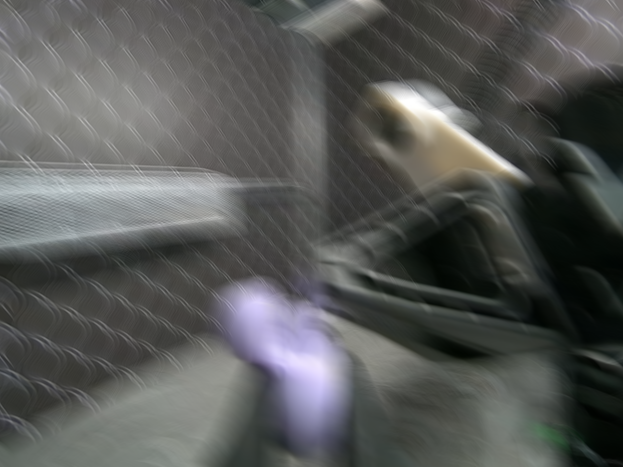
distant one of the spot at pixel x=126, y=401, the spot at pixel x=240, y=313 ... the spot at pixel x=126, y=401
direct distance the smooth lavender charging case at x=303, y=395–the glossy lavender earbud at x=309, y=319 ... 2.1 cm
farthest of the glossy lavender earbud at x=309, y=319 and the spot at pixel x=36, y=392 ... the spot at pixel x=36, y=392
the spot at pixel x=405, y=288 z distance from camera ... 8.9 cm
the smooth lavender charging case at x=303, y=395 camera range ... 7.0 cm
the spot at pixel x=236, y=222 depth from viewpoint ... 82.7 cm
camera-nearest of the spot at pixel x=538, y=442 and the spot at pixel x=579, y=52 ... the spot at pixel x=538, y=442
